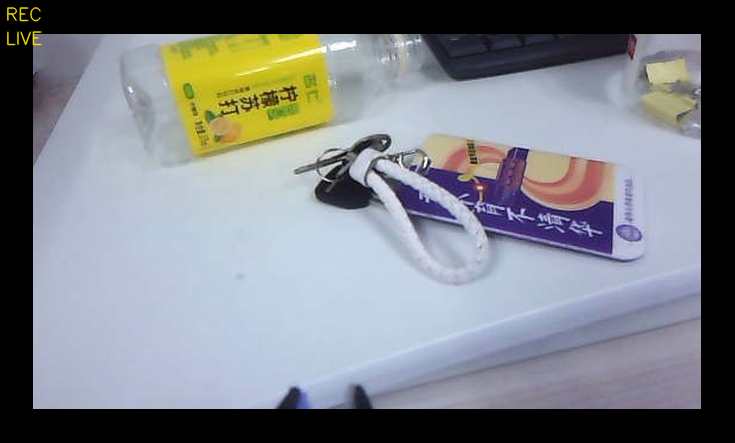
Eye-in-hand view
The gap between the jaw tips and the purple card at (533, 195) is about 182 mm.
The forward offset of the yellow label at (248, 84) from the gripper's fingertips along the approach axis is 217 mm.
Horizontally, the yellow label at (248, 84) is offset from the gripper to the left.
